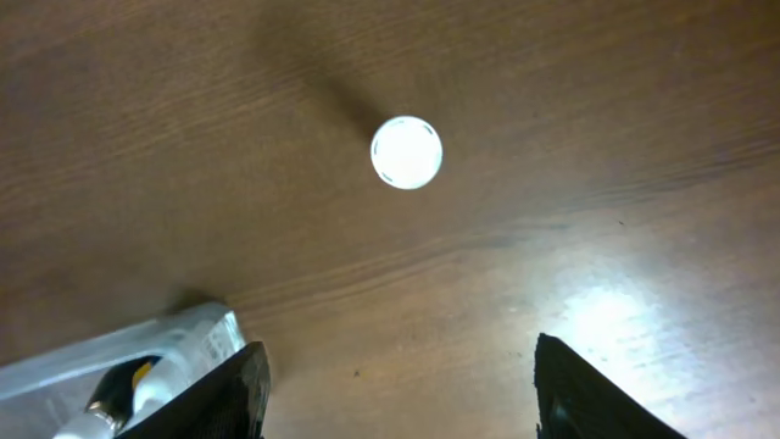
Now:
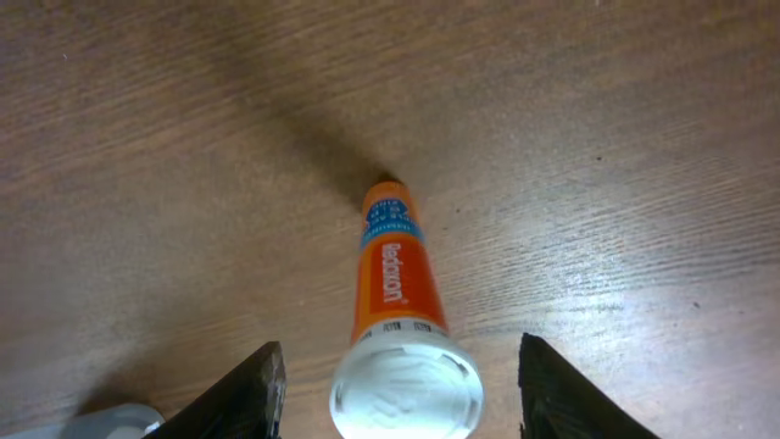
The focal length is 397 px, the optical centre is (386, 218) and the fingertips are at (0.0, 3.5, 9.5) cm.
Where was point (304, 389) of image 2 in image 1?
[337, 294]
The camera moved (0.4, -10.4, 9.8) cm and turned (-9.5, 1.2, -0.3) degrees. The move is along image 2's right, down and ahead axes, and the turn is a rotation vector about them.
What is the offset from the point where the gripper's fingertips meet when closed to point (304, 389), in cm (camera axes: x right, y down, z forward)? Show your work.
Same point in image 1: (337, 294)
Lens distortion: small
Without the rotation = (337, 294) rotated by (9.5, -1.2, 0.3) degrees = (329, 227)
Shift in y = 227 - 389 = -162 px
Pixels from centre = 227 - 218 = 9 px
Depth = (focal length * move down - pixels from centre * move ahead) / shift = (397 * (-10.4) - 9 * 9.8) / (-162) = (-4128.8 - 88.2) / (-162) = -4217 / (-162) = 26.0 cm
Right of the camera = (x - centre x) * depth / focal length = (304 - 386) * 26.0 / 397 = -5.4 cm
Down from the camera = (y - centre y) * depth / focal length = (389 - 218) * 26.0 / 397 = 11.2 cm
From the fingertips = (right, down, depth) - fingertips = (-5.4, 11.2, 26.0) - (0.0, 3.5, 9.5) = (-5.4, 7.7, 16.5) cm
Between the fingers? no
